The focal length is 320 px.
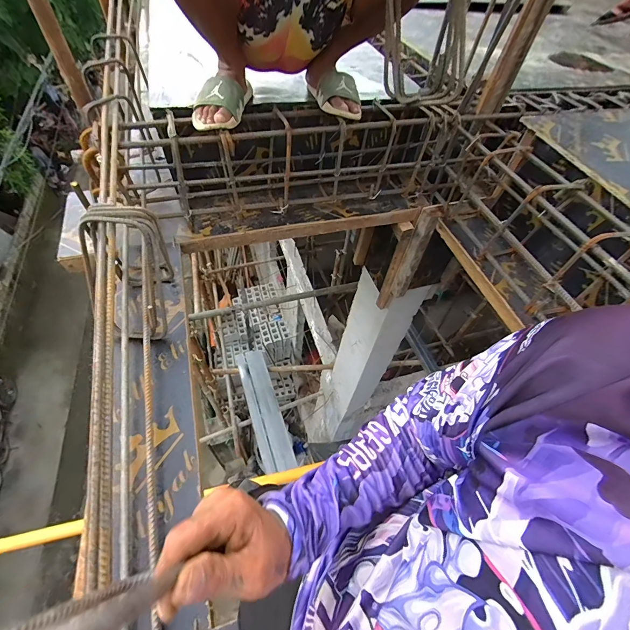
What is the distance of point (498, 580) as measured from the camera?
175 millimetres

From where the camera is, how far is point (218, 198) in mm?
1060

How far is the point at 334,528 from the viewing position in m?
0.28

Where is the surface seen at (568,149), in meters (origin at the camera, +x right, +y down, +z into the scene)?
(0.715, -0.466, 0.909)

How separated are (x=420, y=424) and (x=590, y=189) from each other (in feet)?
2.86

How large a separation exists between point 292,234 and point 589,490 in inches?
38.95

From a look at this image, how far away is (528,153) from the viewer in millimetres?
928

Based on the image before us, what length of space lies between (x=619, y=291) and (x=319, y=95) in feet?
3.06

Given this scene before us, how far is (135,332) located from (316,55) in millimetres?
865

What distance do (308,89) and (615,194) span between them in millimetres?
912

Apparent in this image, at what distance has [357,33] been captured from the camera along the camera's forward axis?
77.5cm

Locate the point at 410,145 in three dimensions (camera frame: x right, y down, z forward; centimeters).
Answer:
(33.9, -60.0, 114.4)

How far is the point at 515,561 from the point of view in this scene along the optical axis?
169 mm

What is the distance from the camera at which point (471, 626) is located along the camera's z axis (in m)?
0.18

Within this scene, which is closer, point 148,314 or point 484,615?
point 484,615

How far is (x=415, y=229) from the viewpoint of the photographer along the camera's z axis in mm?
1186

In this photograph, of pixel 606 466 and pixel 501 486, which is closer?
pixel 606 466

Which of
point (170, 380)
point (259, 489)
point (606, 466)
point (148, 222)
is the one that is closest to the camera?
point (606, 466)

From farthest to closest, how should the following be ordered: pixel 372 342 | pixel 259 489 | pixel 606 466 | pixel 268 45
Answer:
1. pixel 372 342
2. pixel 259 489
3. pixel 268 45
4. pixel 606 466

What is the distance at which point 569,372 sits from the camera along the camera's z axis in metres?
0.17

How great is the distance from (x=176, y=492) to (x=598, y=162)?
1282 mm

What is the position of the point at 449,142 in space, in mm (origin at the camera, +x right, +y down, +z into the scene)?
(465, -593, 1113)

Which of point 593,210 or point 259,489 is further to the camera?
point 259,489
